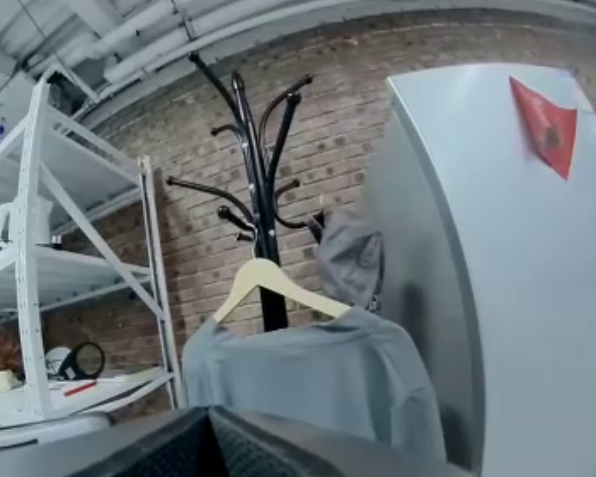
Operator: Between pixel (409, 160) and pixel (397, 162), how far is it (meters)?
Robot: Around 0.055 m
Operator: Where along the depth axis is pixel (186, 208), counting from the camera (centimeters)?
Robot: Around 110.4 cm
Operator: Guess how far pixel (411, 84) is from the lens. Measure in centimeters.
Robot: Around 44.7 cm
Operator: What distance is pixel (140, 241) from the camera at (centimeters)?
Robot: Around 107.8 cm
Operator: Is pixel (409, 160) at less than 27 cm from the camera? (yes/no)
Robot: No
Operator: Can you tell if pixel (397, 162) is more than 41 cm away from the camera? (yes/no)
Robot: Yes
